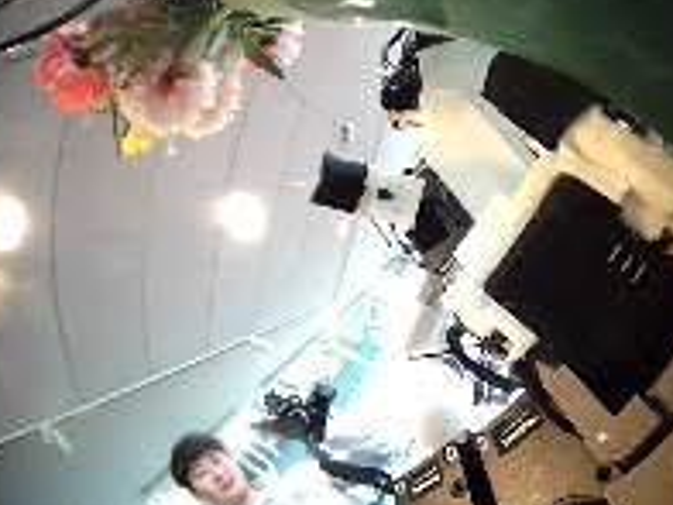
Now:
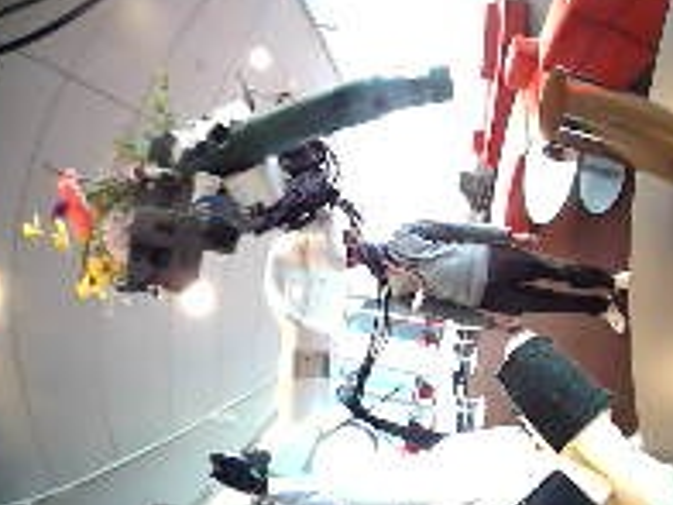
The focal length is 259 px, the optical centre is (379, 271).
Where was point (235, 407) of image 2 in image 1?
[272, 332]
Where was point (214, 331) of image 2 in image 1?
[260, 254]
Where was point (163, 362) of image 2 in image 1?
[207, 280]
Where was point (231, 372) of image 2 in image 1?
[272, 295]
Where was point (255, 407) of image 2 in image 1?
[290, 331]
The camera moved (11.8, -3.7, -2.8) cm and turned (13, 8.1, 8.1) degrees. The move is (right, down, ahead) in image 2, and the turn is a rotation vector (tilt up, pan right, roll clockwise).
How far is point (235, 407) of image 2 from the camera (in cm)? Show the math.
In image 1: (272, 332)
Lens distortion: too large to triangulate
Estimated depth: about 242.6 cm
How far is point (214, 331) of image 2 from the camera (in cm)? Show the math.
In image 1: (260, 254)
Lens distortion: too large to triangulate
Estimated depth: about 210.3 cm
